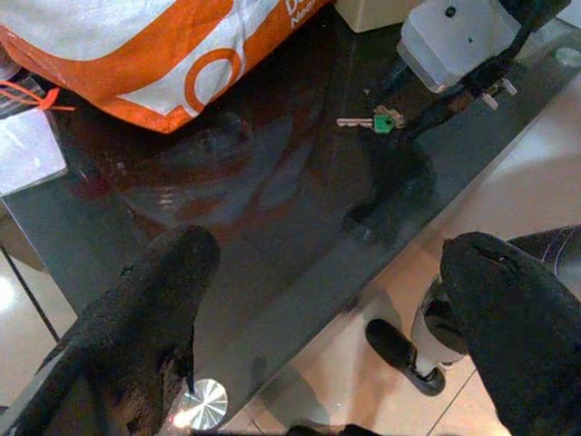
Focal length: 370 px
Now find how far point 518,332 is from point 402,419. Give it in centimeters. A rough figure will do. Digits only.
78
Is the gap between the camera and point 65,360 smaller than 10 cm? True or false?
True
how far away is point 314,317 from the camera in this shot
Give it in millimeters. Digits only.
238
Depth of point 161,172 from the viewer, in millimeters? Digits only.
292
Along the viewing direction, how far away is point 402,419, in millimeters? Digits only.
734
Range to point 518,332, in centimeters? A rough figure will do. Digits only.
7
